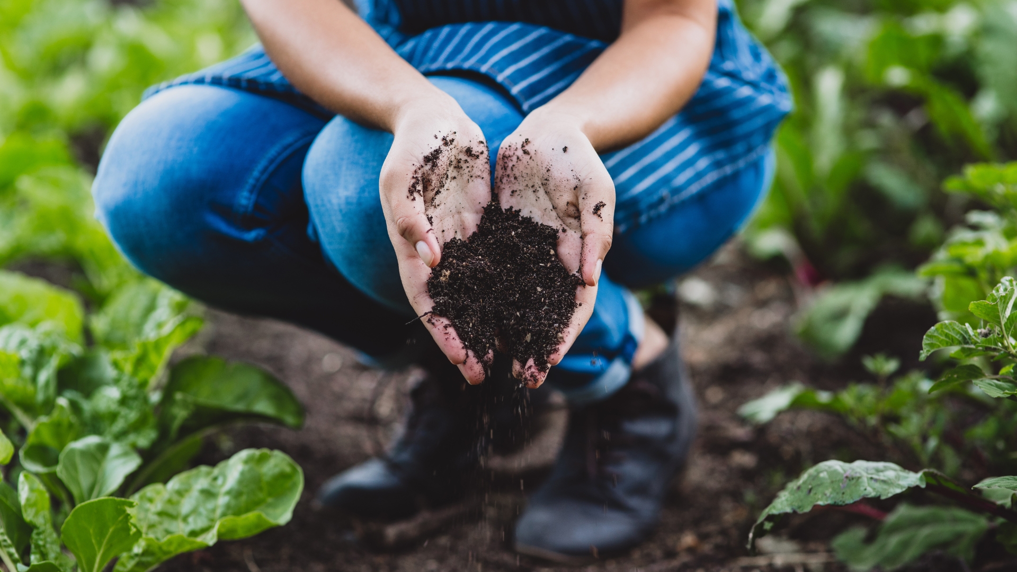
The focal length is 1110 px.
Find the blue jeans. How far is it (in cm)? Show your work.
Location: (328, 224)
Edge pixels: (99, 178), (709, 255)
Size in pixels = √((709 − 99)² + (255 − 178)²) = 615 px
Real size ≈ 48.0 cm
Depth = focal length × real size ÷ size in pixels = 1110 × 48.0 ÷ 615 = 86.6 cm
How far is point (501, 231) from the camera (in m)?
0.767
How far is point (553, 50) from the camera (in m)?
0.854
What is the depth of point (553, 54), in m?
0.853
